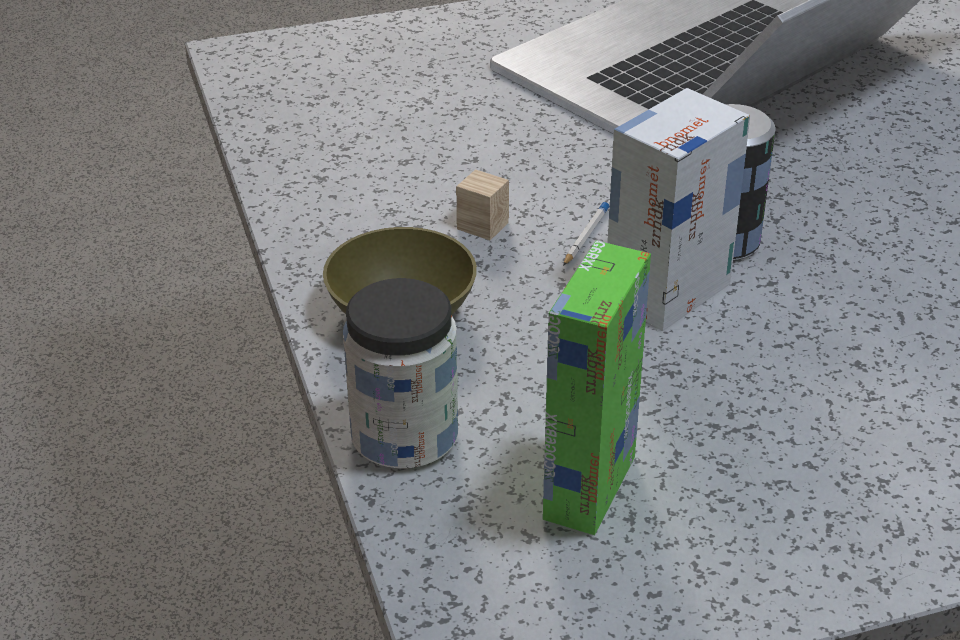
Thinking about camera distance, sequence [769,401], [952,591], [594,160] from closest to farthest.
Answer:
1. [952,591]
2. [769,401]
3. [594,160]

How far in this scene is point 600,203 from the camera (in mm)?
1375

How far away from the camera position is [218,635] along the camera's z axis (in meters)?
1.862

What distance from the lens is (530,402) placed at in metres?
1.156

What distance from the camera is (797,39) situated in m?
1.349

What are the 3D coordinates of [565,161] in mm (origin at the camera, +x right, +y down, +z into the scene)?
(81, -151, 1432)

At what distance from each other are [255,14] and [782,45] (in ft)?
6.753

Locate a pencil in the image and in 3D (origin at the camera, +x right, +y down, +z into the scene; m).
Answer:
[586,232], at (0.094, -0.077, 1.325)

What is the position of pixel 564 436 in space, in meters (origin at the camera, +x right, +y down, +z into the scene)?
(0.056, 0.077, 1.000)

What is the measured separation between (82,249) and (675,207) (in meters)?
1.594

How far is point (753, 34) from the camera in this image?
160.9 centimetres

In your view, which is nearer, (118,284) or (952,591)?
(952,591)

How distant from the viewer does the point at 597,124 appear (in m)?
1.480

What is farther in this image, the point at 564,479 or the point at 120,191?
the point at 120,191

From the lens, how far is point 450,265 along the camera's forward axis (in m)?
1.257

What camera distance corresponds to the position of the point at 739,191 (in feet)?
3.986

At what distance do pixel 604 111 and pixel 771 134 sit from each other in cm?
27.6

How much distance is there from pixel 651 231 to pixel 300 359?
0.296 m
